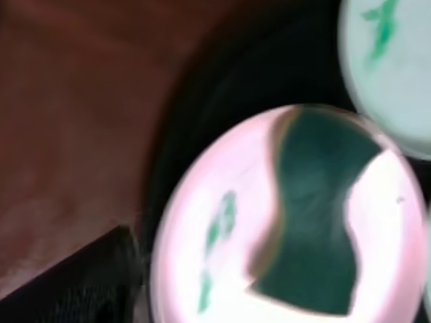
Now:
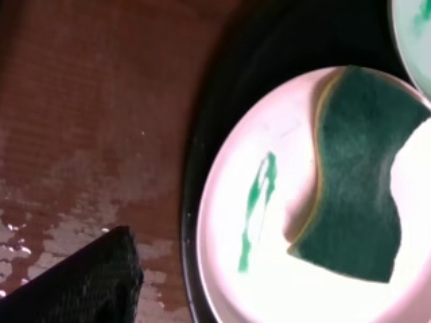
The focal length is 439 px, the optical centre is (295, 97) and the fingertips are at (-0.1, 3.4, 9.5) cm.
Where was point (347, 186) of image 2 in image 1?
[304, 222]
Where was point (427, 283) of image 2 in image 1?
[389, 313]
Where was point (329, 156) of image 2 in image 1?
[287, 192]
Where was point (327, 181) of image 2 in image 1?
[286, 216]
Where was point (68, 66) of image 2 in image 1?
[23, 114]
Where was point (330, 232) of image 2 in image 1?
[288, 269]
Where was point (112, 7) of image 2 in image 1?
[69, 53]
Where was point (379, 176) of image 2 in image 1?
[334, 212]
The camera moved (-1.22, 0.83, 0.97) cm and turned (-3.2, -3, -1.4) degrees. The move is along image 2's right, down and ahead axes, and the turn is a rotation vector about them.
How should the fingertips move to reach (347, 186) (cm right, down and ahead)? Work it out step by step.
In image 1: (304, 222)
Lens distortion: small
With the camera's turn undone = (304, 222) rotated by (3.2, 3, 1.4) degrees = (324, 197)
Disparity in x = 324 - 347 = -23 px
Pixels from centre = 324 - 295 = 29 px
Depth = (focal length × move right - pixels from centre × move ahead) / disparity = (439 × (-1.22) - 29 × 0.97) / (-23) = (-535.58 - 28.13) / (-23) = -563.71 / (-23) = 24.5 cm
Right of the camera = (x - centre x) × depth / focal length = (347 - 295) × 24.5 / 439 = 2.9 cm
Down from the camera = (y - centre y) × depth / focal length = (186 - 97) × 24.5 / 439 = 5.0 cm
From the fingertips = (right, down, depth) - fingertips = (2.9, 5.0, 24.5) - (-0.1, 3.4, 9.5) = (3.0, 1.6, 15.0) cm
Between the fingers? no
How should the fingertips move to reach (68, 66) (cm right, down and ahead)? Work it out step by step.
In image 1: (23, 114)
Lens distortion: small
With the camera's turn undone = (23, 114) rotated by (3.2, 3, 1.4) degrees = (54, 83)
Disparity in y = 83 - 66 = 17 px
Pixels from centre = 83 - 97 = -14 px
Depth = (focal length × move down - pixels from centre × move ahead) / disparity = (439 × 0.83 - (-14) × 0.97) / 17 = (364.37 - (-13.58)) / 17 = 377.95 / 17 = 22.2 cm
Right of the camera = (x - centre x) × depth / focal length = (68 - 295) × 22.2 / 439 = -11.5 cm
Down from the camera = (y - centre y) × depth / focal length = (66 - 97) × 22.2 / 439 = -1.6 cm
From the fingertips = (right, down, depth) - fingertips = (-11.5, -1.6, 22.2) - (-0.1, 3.4, 9.5) = (-11.4, -5.0, 12.7) cm
Between the fingers? no
